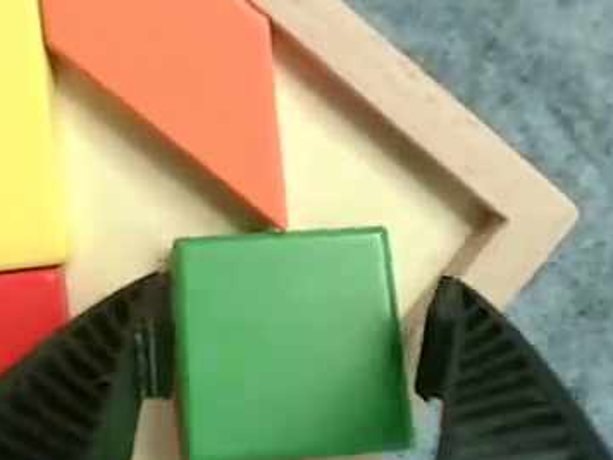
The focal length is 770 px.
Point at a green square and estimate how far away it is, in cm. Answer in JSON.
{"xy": [286, 341], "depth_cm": 11.9}
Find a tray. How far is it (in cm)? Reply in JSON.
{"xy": [424, 126], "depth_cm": 12.8}
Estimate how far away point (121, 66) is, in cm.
12.2
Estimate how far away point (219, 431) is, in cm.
11.8
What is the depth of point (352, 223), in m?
0.14
